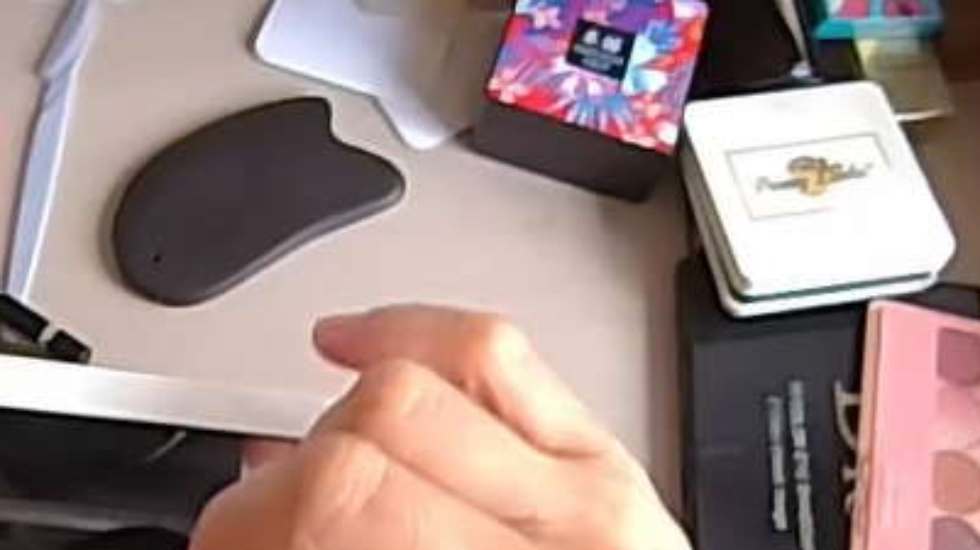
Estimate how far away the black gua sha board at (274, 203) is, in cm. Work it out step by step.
Endpoints: (126, 289), (383, 157)
Real size ≈ 10.4 cm
Apparent size = √((383 − 126)² + (289 − 157)²) = 289 px
Focal length ≈ 1360 px
Depth = focal length × real size ÷ apparent size = 1360 × 10.4 ÷ 289 = 48.9 cm
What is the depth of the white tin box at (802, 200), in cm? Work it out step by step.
Endpoints: (693, 220), (929, 181)
Real size ≈ 8.4 cm
Apparent size = √((929 − 693)² + (220 − 181)²) = 239 px
Depth = focal length × real size ÷ apparent size = 1360 × 8.4 ÷ 239 = 47.8 cm
